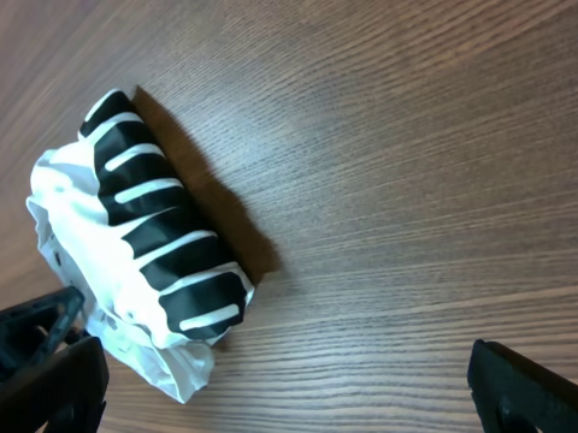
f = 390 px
Operator: Find the distance between the surface at <174, 355> and the camera. Use cm. Just the number.
Robot: 30.0
Operator: Find the distance between the surface at <525, 89> and the camera. Use cm. Just the number.
Robot: 17.2
Operator: Find the distance between the surface at <133, 22> and the camera. Use cm. Just the number.
Robot: 27.9
Operator: Find the distance between the surface at <117, 155> and the camera. Use cm. Just the number.
Robot: 28.0
Operator: Find the distance between the surface at <387, 270> and the camera. Use cm. Just the number.
Robot: 23.5
Operator: Find the distance between the surface at <412, 47> and the camera. Use cm. Just the number.
Robot: 19.1
